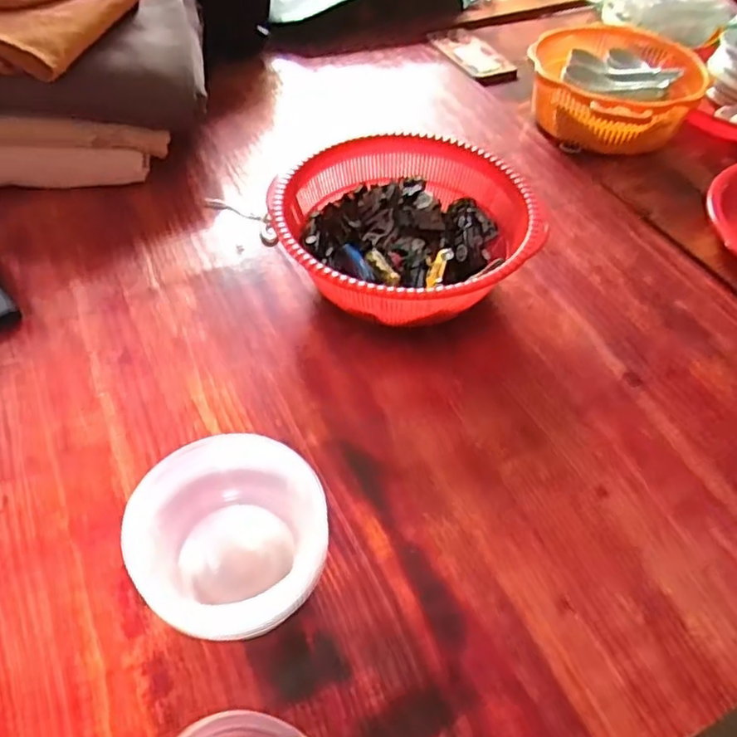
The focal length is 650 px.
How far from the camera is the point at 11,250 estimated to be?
25.89 inches

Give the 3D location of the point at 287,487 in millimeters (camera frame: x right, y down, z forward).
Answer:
(-50, 74, 400)

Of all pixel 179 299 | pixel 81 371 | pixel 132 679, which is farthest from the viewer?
pixel 179 299

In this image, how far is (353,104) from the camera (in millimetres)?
908

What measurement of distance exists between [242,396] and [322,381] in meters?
0.069

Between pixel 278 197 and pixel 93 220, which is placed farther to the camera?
pixel 93 220

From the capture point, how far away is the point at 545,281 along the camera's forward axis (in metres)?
0.647

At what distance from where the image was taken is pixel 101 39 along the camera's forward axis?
2.238ft

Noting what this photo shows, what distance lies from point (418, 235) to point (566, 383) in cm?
19.1

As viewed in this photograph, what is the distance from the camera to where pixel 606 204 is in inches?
28.73

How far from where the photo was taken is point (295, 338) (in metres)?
0.592

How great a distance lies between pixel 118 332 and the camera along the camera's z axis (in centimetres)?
59.3

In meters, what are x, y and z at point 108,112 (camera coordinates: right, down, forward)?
(-0.279, -0.275, 0.695)

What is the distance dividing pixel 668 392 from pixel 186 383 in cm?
41.7

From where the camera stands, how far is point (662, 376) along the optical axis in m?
0.574

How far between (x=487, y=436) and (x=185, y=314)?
30.1 cm

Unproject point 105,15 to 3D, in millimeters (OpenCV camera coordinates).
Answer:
(-276, -371, 680)

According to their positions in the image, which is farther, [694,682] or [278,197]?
[278,197]

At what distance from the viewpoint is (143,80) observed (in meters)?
0.686

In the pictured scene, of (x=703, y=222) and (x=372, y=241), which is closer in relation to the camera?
(x=372, y=241)

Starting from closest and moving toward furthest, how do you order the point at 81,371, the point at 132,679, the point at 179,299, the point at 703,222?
the point at 132,679 < the point at 81,371 < the point at 179,299 < the point at 703,222

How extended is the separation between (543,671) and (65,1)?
0.745 meters
